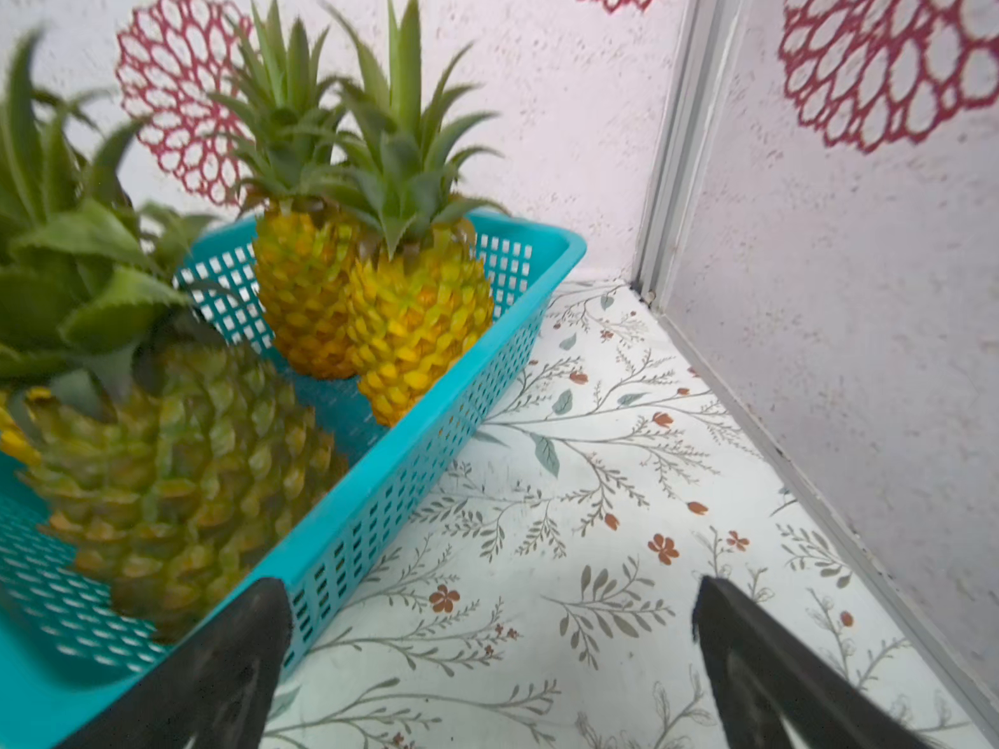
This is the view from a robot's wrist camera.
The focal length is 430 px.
- From the camera's view, to reach the blue basket at <0, 622>, which way must the pineapple at <174, 453> travel horizontally?
- Left.
- As seen in this image, should the gripper go down or up to get clear of the blue basket at <0, 622>?
- Up.
- Up or down in the image: which way must the blue basket at <0, 622> move to reach the pineapple at <174, 453>?
- Up.
